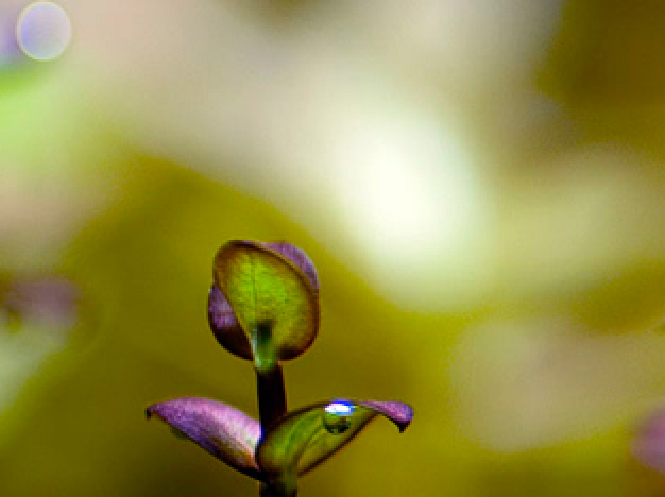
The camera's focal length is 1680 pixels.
i need the depth for the leaf pair at x=281, y=440
Give it in centimeters. Roughly 9.0 centimetres
Estimate, in the real 3D scene, the distance from the leaf pair at x=281, y=440 to pixel x=39, y=304. Give it in centimeters. Roughly 5.9 centimetres
From the camera, how far is pixel x=5, y=43, in centimeters? Roughly 15.8 centimetres
Depth of pixel x=39, y=304 from the viewer, in centimeters? Roughly 14.6 centimetres
